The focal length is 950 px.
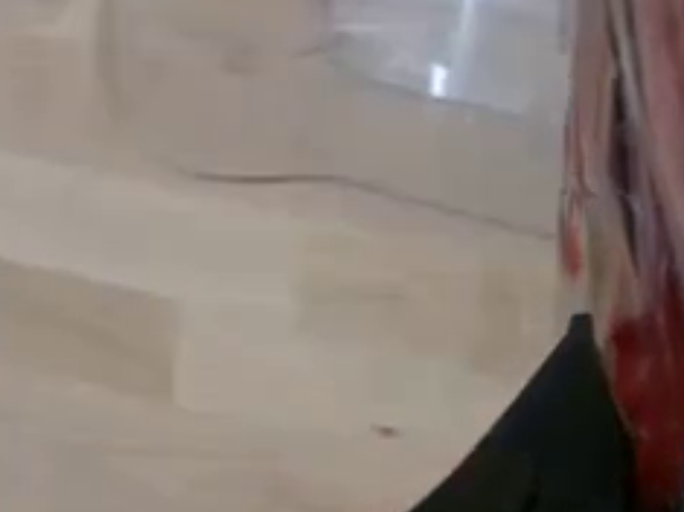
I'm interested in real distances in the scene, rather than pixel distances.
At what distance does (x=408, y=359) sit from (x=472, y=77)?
0.367 feet

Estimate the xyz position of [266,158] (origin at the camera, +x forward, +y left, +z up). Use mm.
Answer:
(357, 26, 36)

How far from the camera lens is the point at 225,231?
0.37 metres

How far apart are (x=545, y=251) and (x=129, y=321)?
0.571 ft

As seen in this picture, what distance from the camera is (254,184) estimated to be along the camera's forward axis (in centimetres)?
36.2

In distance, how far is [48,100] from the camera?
1.253ft

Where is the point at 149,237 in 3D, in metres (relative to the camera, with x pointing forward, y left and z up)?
(0.386, 0.072, 0.008)

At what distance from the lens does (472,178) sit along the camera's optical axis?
33.0 cm

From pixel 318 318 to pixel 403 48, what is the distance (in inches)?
4.36

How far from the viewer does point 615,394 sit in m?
0.08

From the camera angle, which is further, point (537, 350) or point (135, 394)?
point (135, 394)

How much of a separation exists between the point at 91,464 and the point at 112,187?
0.13 metres

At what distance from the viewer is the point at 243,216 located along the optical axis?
14.51 inches

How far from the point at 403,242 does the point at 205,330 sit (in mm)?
93

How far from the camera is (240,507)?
41.6 cm

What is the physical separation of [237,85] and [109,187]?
0.07 metres

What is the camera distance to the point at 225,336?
0.39 meters

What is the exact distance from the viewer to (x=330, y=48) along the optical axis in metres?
0.33

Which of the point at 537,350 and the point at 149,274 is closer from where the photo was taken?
the point at 537,350

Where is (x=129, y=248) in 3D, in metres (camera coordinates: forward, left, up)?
(0.392, 0.081, 0.004)
